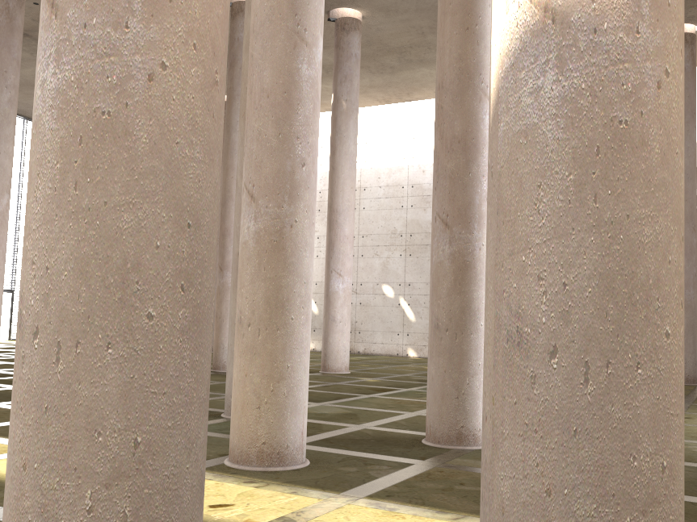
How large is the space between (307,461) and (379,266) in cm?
2372

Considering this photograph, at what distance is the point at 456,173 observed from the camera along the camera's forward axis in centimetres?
899

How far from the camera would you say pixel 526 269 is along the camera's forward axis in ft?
8.94

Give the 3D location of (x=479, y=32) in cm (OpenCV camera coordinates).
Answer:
(168, -293, 912)

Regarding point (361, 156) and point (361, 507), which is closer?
point (361, 507)

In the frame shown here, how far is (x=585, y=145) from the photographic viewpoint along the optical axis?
2.65 metres

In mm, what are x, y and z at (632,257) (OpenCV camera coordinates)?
(1046, -12, 2600)

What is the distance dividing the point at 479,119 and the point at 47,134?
690 cm

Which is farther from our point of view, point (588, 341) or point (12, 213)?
point (12, 213)

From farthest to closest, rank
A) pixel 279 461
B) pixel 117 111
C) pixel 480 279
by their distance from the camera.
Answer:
1. pixel 480 279
2. pixel 279 461
3. pixel 117 111

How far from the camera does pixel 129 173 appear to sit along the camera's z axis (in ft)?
9.28

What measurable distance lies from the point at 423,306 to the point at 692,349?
11904 mm

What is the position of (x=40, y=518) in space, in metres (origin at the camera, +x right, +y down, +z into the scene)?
(-1.15, 0.96, 2.72)

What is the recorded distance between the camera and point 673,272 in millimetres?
2682

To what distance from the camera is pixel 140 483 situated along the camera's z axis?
2778mm

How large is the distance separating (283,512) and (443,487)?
1.71 meters

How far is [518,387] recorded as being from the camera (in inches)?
107

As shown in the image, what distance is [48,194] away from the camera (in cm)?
285

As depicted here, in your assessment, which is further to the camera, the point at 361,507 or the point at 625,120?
the point at 361,507

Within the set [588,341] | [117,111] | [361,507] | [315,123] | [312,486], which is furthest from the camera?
[315,123]

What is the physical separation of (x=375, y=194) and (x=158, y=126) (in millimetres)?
28795

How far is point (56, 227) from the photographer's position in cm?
282

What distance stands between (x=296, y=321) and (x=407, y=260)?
76.4ft
